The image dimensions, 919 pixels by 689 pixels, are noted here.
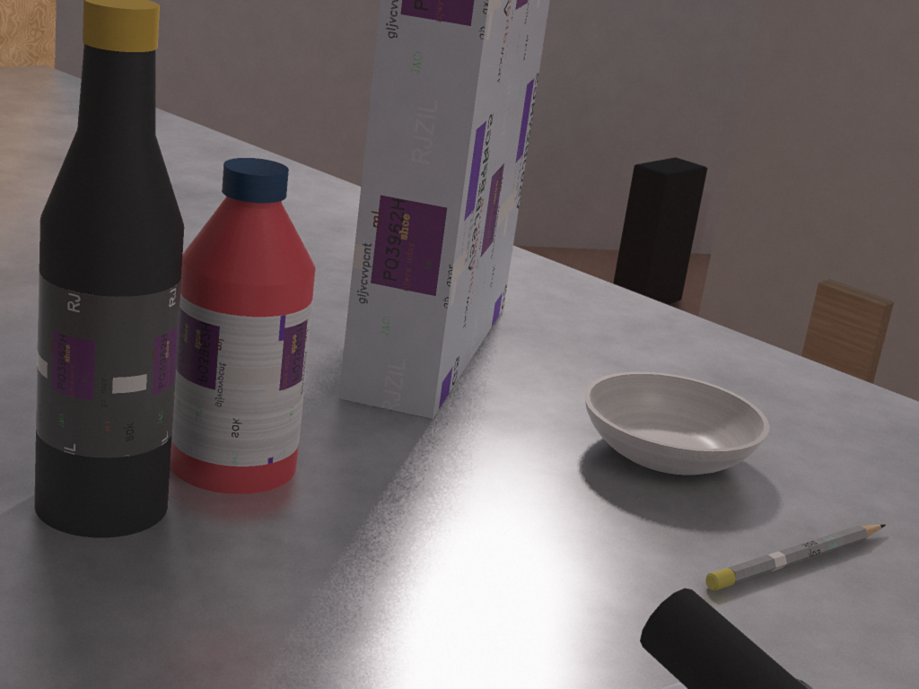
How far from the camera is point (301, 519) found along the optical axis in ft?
2.19

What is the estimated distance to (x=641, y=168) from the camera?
3.60 m

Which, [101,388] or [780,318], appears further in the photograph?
[780,318]

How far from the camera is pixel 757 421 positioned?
0.78 m

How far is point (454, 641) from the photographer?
23.18 inches

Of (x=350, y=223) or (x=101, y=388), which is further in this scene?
(x=350, y=223)

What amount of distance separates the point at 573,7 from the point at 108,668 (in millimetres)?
3518

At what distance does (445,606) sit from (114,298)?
7.59 inches

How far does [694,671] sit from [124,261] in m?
0.31

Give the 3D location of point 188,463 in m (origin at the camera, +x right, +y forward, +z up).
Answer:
(-0.131, 0.682, -0.057)

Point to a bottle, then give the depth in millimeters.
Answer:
(109, 294), 586 millimeters

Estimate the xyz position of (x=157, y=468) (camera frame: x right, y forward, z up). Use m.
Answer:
(-0.136, 0.634, -0.056)

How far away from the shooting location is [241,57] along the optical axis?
369.5 cm

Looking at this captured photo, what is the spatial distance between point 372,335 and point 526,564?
183 mm

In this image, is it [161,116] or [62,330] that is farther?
[161,116]

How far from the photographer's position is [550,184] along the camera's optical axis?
13.308ft

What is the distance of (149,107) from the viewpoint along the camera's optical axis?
58.1cm

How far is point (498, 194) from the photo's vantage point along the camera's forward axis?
2.801 feet
